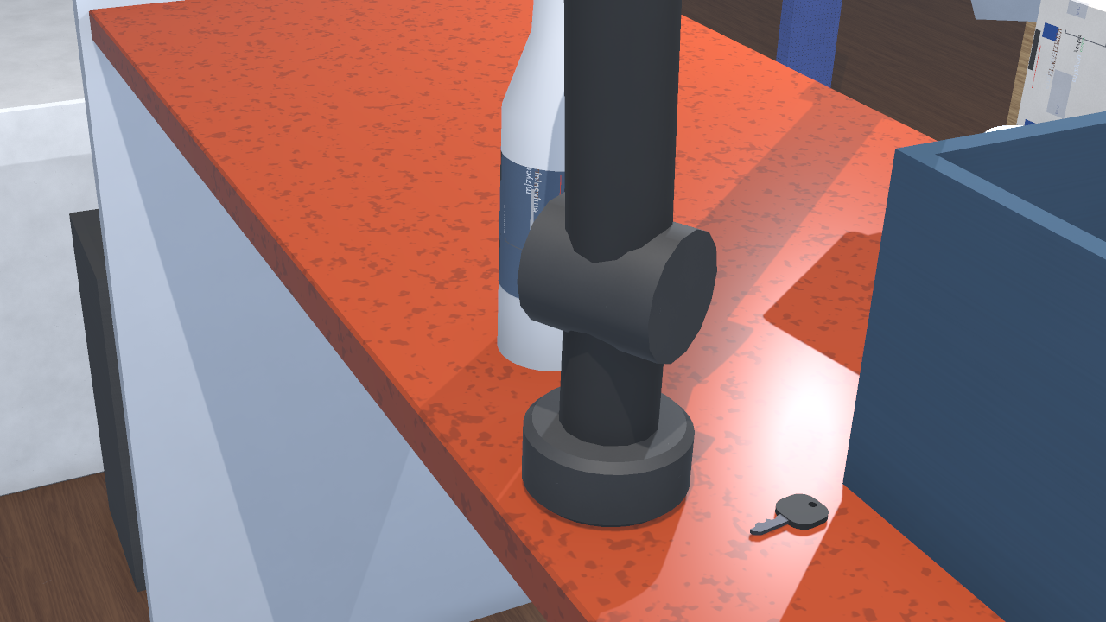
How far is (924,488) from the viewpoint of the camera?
62.0cm

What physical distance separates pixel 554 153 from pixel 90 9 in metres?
0.777

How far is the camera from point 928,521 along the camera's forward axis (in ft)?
2.041

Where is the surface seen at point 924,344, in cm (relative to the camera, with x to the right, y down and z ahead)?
(15.8, 1.4, 60.2)

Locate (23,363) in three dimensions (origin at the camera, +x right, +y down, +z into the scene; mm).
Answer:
(-755, 75, 2026)

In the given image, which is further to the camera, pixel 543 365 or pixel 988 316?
pixel 543 365

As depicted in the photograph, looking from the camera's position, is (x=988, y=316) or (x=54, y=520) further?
(x=54, y=520)

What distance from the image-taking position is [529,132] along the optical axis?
699 mm

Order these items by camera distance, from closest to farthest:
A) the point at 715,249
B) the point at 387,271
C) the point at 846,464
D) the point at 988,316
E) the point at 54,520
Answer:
the point at 988,316 < the point at 715,249 < the point at 846,464 < the point at 387,271 < the point at 54,520

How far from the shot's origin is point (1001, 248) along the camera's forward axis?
551 millimetres

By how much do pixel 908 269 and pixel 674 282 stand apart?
0.101 metres

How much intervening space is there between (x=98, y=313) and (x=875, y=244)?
113.9cm

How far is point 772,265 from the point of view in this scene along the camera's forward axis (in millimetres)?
883

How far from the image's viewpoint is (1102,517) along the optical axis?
0.530 meters

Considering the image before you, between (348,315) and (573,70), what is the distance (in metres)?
0.296

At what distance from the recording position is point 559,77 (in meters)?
0.690

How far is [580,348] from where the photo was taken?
616 millimetres

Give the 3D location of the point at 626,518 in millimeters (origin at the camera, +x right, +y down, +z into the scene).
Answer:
(33, 92, 632)

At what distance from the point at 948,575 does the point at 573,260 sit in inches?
8.39

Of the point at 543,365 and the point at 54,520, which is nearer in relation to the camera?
the point at 543,365

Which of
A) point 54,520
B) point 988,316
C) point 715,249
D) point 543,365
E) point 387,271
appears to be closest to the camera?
point 988,316

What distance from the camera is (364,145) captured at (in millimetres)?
1038

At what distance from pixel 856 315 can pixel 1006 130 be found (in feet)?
0.735
